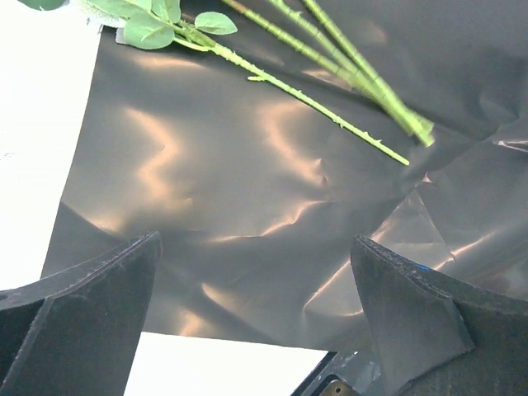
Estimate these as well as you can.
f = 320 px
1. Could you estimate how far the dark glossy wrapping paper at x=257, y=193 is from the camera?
approximately 300 millimetres
